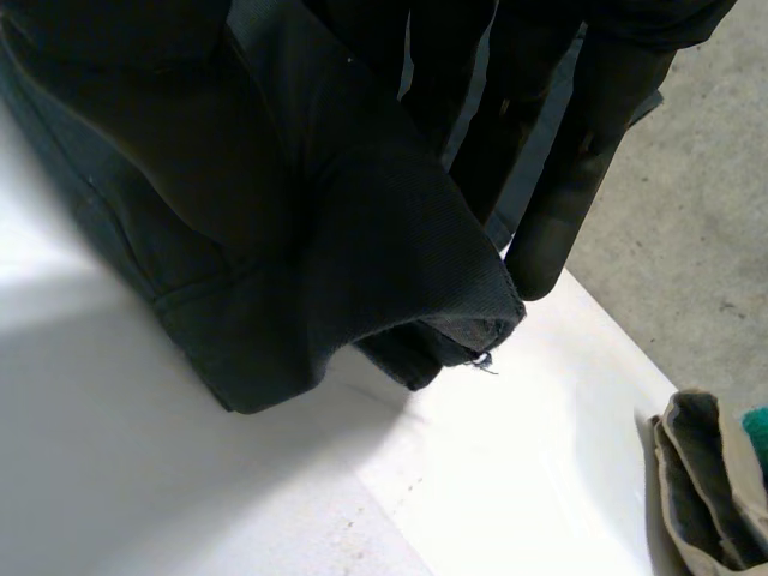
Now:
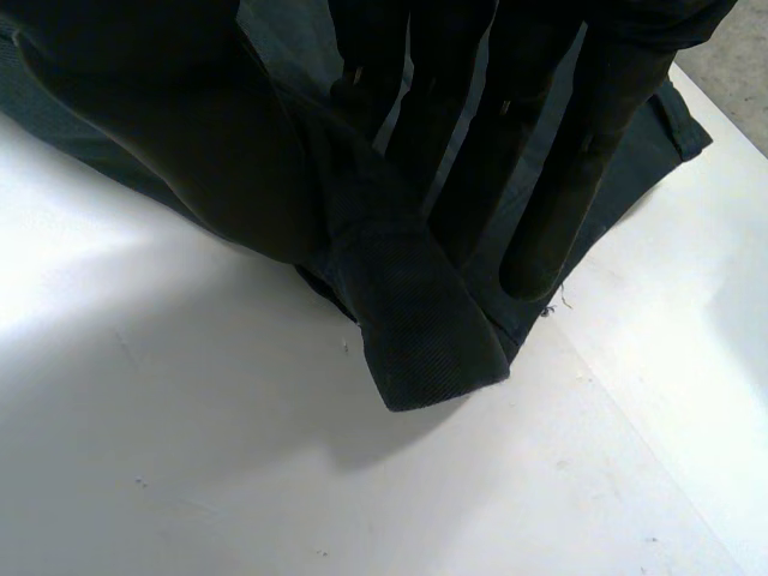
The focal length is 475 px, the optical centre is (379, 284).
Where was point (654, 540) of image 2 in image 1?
out of view
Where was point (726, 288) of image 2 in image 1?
[581, 433]
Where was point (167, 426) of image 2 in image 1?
out of view
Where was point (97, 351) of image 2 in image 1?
out of view
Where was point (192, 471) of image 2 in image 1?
out of view
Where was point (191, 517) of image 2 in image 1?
out of view
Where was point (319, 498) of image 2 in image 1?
out of view
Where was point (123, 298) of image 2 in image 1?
out of view
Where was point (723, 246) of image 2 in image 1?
[567, 381]
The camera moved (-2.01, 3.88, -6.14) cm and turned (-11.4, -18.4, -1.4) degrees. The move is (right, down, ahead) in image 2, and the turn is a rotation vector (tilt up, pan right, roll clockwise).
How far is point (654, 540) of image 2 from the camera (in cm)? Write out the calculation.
Match in image 1: out of view, so can't triangulate
Depth by eye ≈ 18.1 cm
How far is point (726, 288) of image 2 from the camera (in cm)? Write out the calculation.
Match in image 1: (581, 433)
Lens distortion: small
With the camera's turn undone = (581, 433) rotated by (11.4, 18.4, 1.4) degrees = (778, 362)
Disparity in y = 362 - 288 = 74 px
Pixels from centre = 362 - 284 = 78 px
Depth = (focal length × move down - pixels from centre × move ahead) / disparity = (475 × 3.88 - 78 × (-6.14)) / 74 = (1843 - (-478.92)) / 74 = 2321.92 / 74 = 31.4 cm
